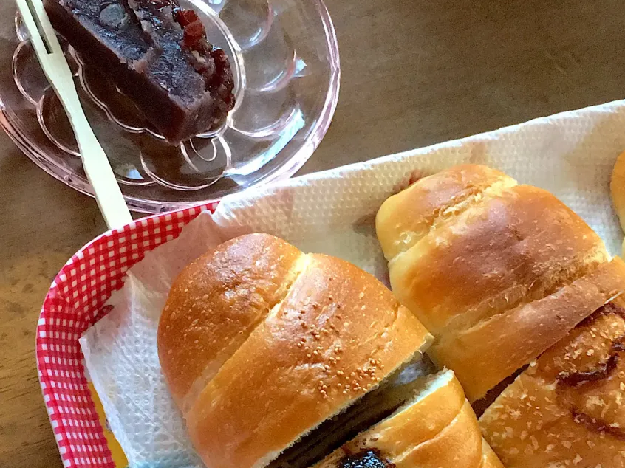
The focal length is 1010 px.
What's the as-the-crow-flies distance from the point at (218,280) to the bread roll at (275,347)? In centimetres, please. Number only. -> 2.9
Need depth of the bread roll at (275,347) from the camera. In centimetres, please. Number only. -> 30.6
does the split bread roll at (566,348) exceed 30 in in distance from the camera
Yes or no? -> No.
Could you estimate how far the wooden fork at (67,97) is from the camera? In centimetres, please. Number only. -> 34.2
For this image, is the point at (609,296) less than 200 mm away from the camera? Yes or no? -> No.
